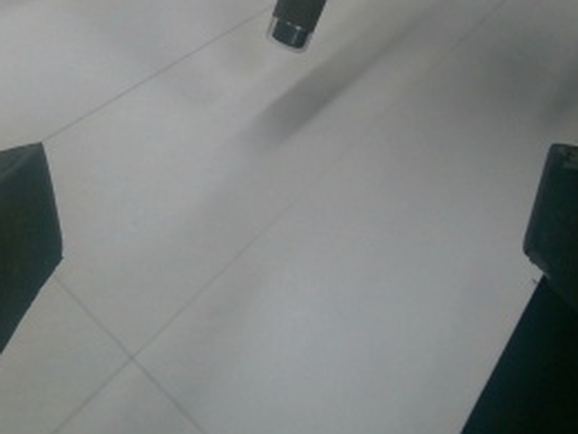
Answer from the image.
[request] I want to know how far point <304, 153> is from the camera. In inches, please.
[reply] approx. 9.2 in
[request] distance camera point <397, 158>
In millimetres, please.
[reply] approx. 248 mm
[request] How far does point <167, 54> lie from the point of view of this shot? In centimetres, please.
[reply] approx. 23.7 cm
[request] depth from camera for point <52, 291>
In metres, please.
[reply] approx. 0.169 m
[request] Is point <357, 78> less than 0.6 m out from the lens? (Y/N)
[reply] Y
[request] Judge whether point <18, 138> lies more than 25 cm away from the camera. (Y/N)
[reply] N
